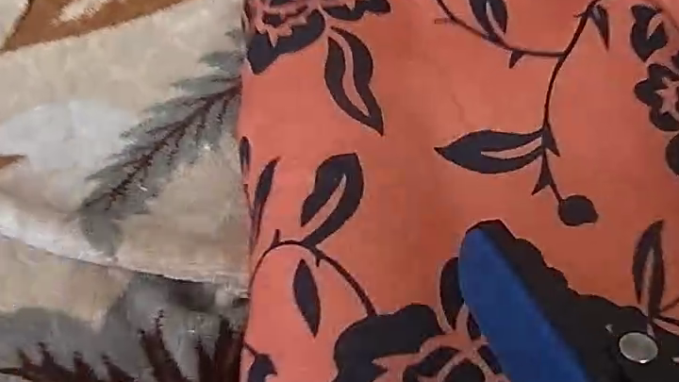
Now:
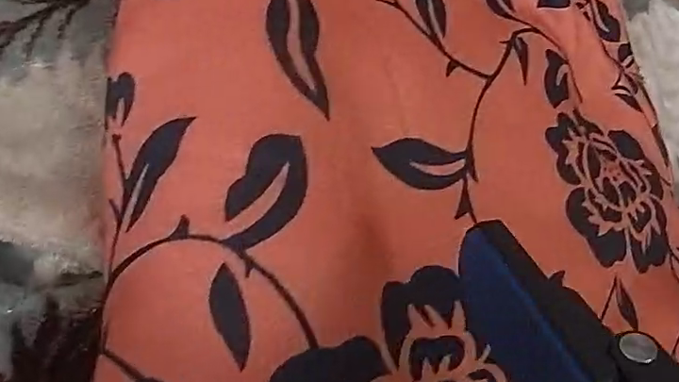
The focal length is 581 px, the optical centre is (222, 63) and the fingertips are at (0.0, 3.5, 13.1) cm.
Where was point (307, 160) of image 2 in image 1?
[362, 170]
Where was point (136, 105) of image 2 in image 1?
[251, 159]
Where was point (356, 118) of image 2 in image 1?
[416, 127]
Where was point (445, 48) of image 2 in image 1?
[507, 42]
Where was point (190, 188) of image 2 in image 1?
[279, 209]
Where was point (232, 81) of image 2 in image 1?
[303, 124]
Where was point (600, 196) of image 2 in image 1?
out of view
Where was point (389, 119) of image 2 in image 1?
[451, 120]
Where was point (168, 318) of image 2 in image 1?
[269, 306]
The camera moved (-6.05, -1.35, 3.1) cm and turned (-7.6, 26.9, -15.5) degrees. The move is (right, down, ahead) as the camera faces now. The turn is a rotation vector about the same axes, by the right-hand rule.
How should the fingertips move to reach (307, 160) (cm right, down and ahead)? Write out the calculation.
Match in image 1: (362, 170)
Lens distortion: small
Without the rotation = (362, 170) rotated by (7.6, -26.9, 15.5) degrees = (64, 88)
Disparity in x = 64 − 307 = -243 px
Pixels from centre = 64 − 222 = -158 px
Depth = (focal length × move right − pixels from centre × move ahead) / disparity = (581 × (-6.05) − (-158) × 3.1) / (-243) = (-3515.05 − (-489.8)) / (-243) = -3025.25 / (-243) = 12.4 cm
Right of the camera = (x − centre x) × depth / focal length = (307 − 222) × 12.4 / 581 = 1.8 cm
Down from the camera = (y − centre y) × depth / focal length = (160 − 63) × 12.4 / 581 = 2.1 cm
Offset = (right, down, depth) − fingertips = (1.8, 2.1, 12.4) − (0.0, 3.5, 13.1) = (1.8, -1.4, -0.7) cm
If I closed now, would that point be between the fingertips? maybe
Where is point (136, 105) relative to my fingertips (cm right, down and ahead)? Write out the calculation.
Match in image 1: (251, 159)
Lens distortion: small
Without the rotation = (251, 159) rotated by (7.6, -26.9, 15.5) degrees = (-52, 51)
Disparity in x = -52 − 136 = -188 px
Pixels from centre = -52 − 222 = -274 px
Depth = (focal length × move right − pixels from centre × move ahead) / disparity = (581 × (-6.05) − (-274) × 3.1) / (-188) = (-3515.05 − (-849.4)) / (-188) = -2665.65 / (-188) = 14.2 cm
Right of the camera = (x − centre x) × depth / focal length = (136 − 222) × 14.2 / 581 = -2.1 cm
Down from the camera = (y − centre y) × depth / focal length = (105 − 63) × 14.2 / 581 = 1.0 cm
Offset = (right, down, depth) − fingertips = (-2.1, 1.0, 14.2) − (0.0, 3.5, 13.1) = (-2.1, -2.5, 1.1) cm
If I closed now, would that point be between the fingertips? no
